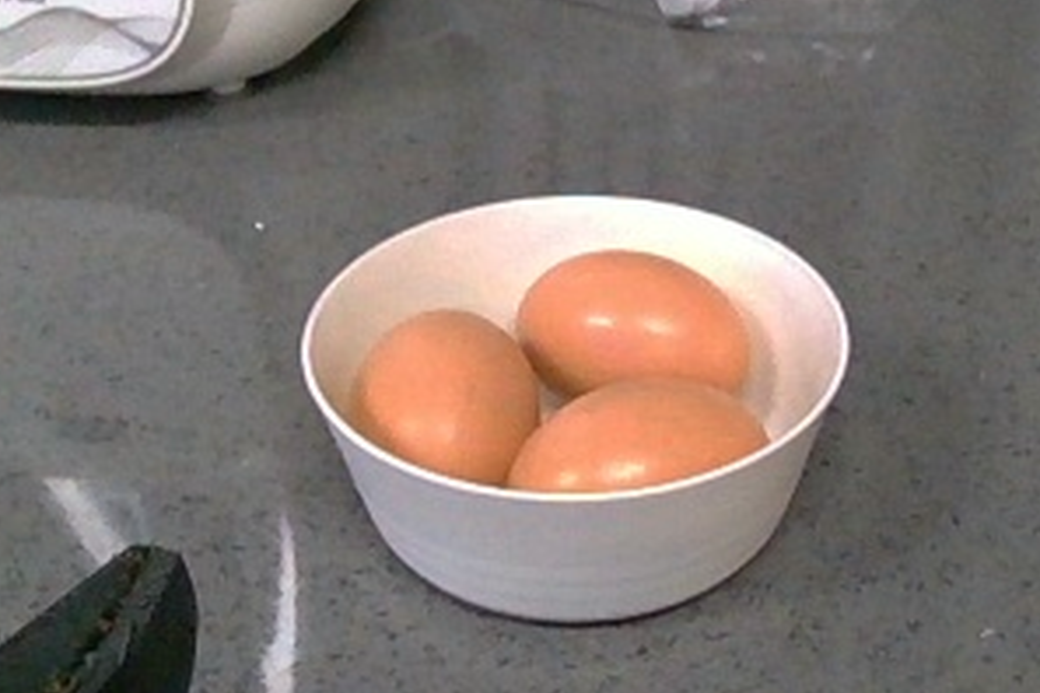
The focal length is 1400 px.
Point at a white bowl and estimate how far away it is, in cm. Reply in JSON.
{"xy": [502, 551], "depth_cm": 27.0}
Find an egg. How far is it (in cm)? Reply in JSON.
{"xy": [449, 386], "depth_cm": 29.2}
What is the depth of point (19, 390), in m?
0.36
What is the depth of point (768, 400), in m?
0.32
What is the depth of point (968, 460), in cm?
33.7
